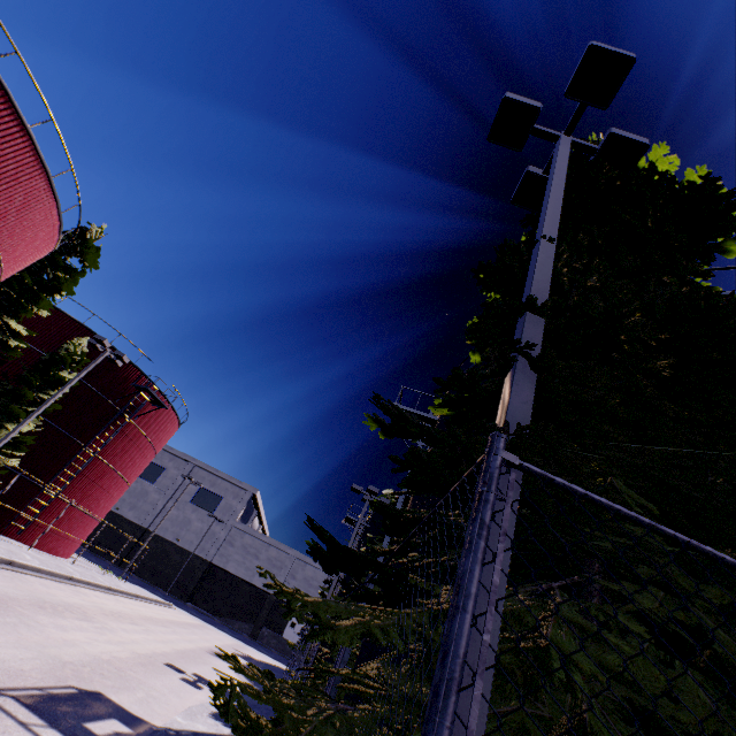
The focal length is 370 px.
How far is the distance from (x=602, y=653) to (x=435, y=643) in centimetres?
131

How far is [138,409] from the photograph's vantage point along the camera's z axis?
27688mm

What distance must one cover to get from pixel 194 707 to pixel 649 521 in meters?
13.1

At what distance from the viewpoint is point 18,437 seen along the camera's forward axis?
19500 mm

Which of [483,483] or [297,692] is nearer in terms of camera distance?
[483,483]

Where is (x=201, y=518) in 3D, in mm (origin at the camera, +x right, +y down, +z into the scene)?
(-23665, 21372, 52406)

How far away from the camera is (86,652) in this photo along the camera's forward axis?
31.6ft

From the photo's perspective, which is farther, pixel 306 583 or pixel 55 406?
pixel 306 583

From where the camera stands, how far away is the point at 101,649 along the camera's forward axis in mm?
10586

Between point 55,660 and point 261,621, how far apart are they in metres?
46.4

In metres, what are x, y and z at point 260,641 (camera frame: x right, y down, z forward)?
(-13.40, 34.05, 45.88)

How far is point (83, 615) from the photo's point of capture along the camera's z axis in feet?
43.8

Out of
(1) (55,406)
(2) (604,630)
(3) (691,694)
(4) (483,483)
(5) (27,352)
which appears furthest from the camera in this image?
(5) (27,352)

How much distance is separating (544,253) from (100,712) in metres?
10.6

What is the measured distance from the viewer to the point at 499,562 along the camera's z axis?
4.17ft

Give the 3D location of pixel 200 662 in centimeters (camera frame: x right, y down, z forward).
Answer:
(-730, 1286, 1605)

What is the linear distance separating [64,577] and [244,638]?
33.1 meters

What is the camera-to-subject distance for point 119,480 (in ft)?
93.0

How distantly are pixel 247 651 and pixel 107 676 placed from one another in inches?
1119

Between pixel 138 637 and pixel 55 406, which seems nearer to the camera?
pixel 138 637

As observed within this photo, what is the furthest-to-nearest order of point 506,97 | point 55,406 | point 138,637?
1. point 55,406
2. point 138,637
3. point 506,97

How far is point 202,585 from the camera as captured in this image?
51.1 metres

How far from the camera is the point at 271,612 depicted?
50.6m
